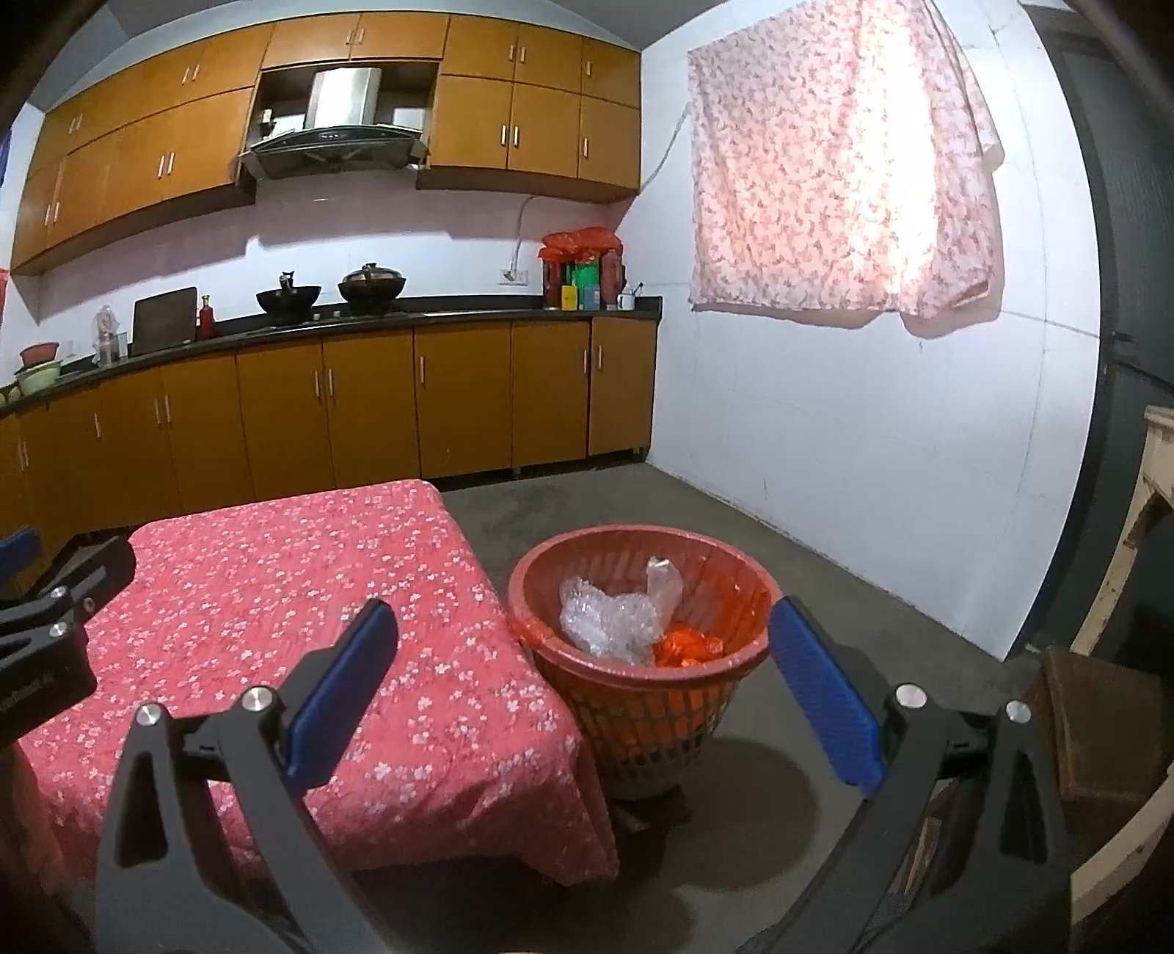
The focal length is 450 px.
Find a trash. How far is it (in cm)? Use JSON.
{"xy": [609, 627], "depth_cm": 42.8}
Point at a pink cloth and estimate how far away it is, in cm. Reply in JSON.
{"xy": [467, 756], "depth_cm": 23.9}
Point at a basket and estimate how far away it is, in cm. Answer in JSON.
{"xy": [646, 720], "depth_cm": 35.8}
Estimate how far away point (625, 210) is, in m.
2.172
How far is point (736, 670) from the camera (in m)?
0.327
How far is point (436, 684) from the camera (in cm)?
29.8
